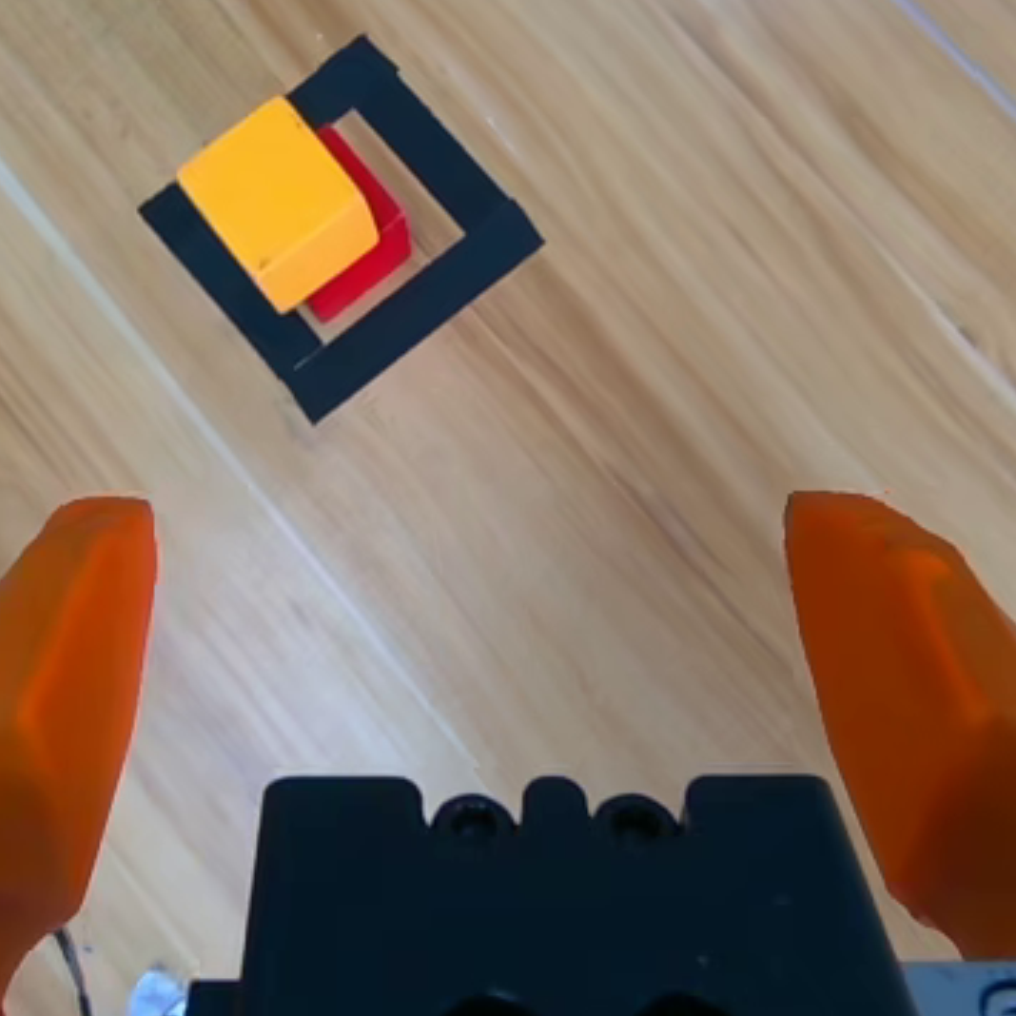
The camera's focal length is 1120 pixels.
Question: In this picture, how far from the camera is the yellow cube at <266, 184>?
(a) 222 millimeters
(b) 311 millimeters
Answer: b

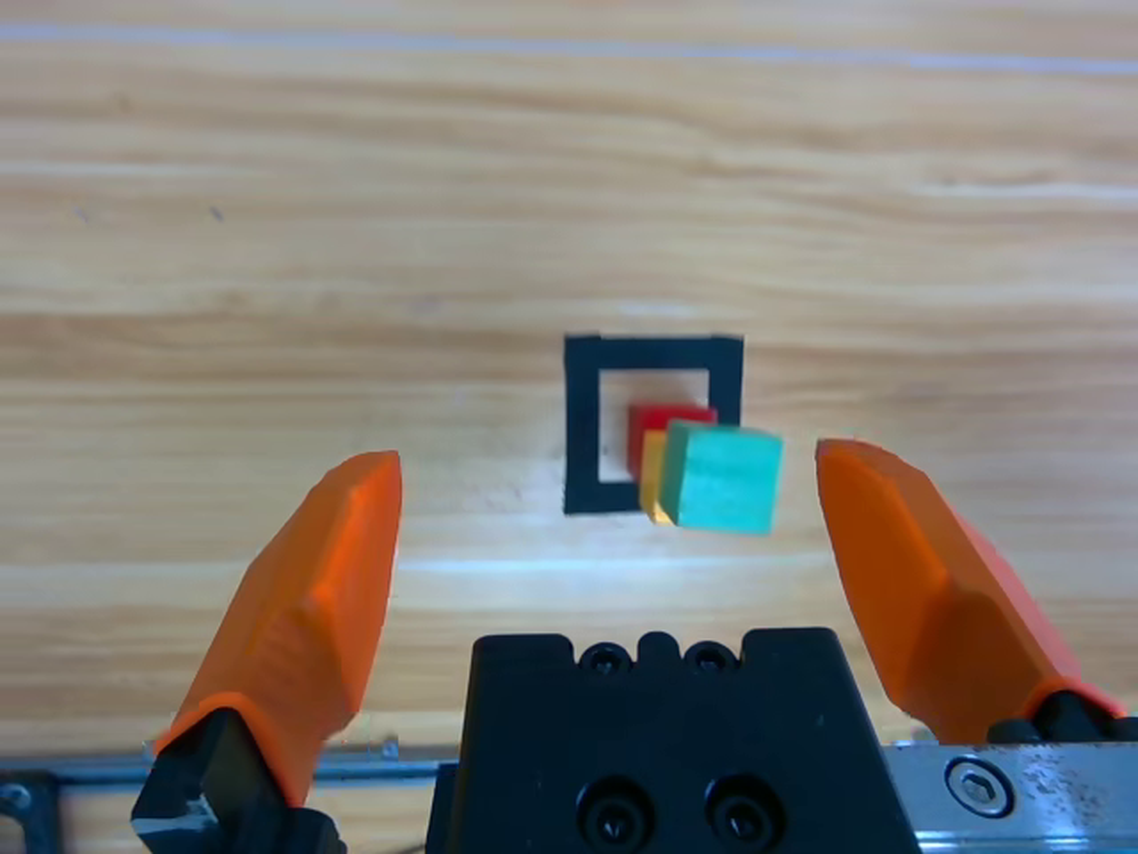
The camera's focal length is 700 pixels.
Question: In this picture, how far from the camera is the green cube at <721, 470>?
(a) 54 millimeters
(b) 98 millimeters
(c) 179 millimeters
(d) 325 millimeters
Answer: d

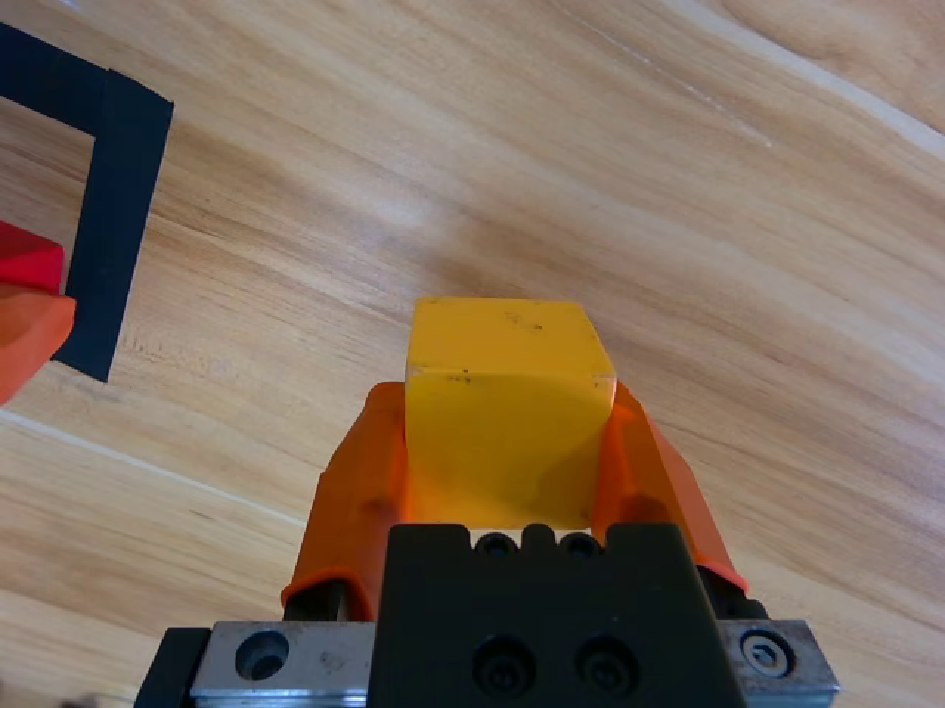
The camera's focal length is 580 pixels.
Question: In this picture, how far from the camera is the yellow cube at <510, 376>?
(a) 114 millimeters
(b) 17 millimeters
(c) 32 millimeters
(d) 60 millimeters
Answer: a

